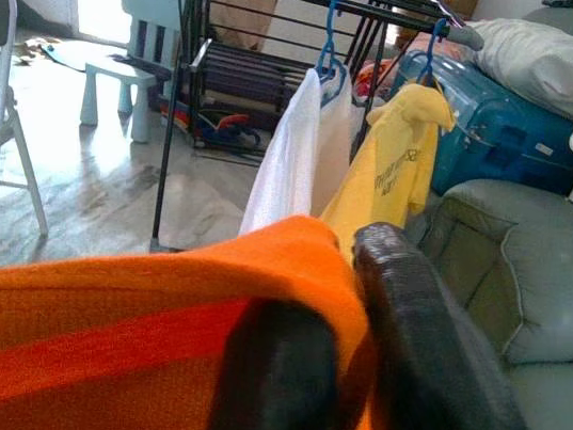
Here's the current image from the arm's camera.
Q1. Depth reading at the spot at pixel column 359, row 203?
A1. 60.5 cm

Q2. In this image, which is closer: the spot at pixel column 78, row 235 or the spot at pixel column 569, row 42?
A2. the spot at pixel column 569, row 42

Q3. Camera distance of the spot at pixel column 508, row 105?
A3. 93.2 cm

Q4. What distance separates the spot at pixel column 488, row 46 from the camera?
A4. 112.7 cm

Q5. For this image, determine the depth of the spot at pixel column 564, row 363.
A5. 64.5 cm

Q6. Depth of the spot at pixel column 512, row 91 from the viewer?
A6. 104.5 cm

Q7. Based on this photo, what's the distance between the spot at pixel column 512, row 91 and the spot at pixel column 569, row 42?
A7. 15.0 cm

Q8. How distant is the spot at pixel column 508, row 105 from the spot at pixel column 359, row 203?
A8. 55.4 cm

